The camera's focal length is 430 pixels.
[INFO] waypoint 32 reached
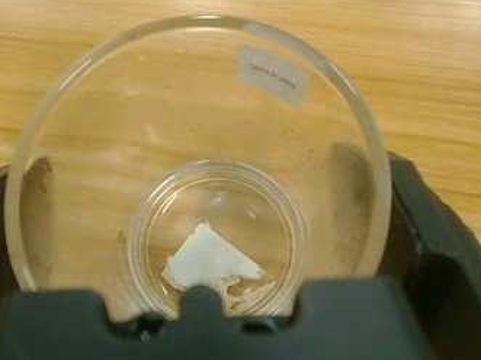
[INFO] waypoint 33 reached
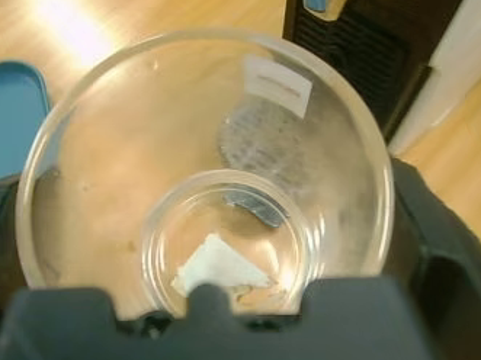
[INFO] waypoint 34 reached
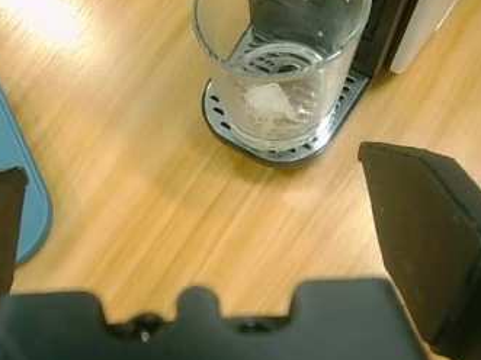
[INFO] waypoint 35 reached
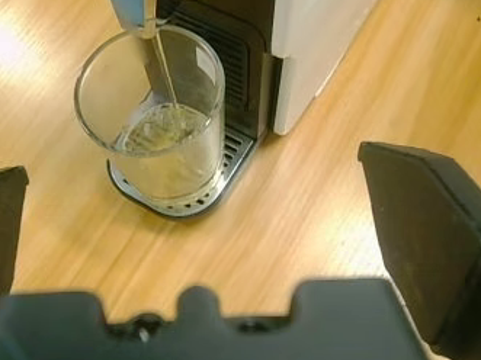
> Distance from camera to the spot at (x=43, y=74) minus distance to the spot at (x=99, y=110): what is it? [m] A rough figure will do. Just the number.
0.11
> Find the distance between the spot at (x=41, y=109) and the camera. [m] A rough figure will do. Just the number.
0.32
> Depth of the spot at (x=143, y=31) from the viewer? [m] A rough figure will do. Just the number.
0.17
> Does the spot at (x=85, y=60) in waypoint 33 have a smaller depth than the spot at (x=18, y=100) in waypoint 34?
No
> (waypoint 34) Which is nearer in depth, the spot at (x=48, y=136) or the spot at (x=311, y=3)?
spot at (x=311, y=3)
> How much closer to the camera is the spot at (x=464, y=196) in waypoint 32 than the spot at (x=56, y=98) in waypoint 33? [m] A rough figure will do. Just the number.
0.19
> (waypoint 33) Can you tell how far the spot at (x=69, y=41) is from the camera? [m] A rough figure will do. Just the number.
0.38
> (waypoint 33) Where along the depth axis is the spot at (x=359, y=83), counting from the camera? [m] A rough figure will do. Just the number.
0.26
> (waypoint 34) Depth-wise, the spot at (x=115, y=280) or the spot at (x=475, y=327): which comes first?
spot at (x=475, y=327)
